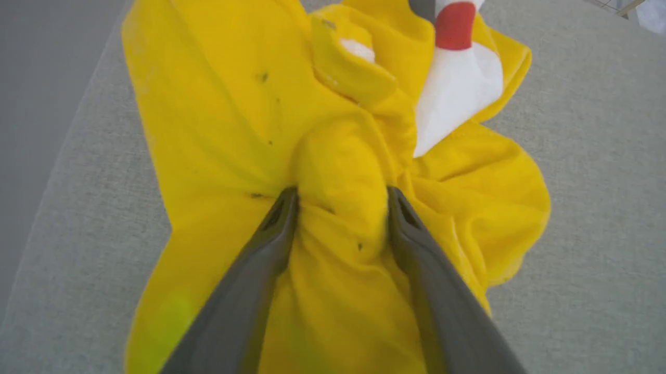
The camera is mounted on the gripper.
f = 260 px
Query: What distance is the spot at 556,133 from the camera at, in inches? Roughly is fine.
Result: 6 inches
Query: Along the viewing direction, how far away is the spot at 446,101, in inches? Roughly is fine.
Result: 5 inches
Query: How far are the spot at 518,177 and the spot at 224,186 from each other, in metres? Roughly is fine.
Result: 0.13 metres
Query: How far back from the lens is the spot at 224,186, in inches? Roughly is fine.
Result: 4 inches
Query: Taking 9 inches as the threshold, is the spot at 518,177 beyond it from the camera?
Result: no
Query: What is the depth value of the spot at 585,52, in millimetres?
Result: 171 millimetres
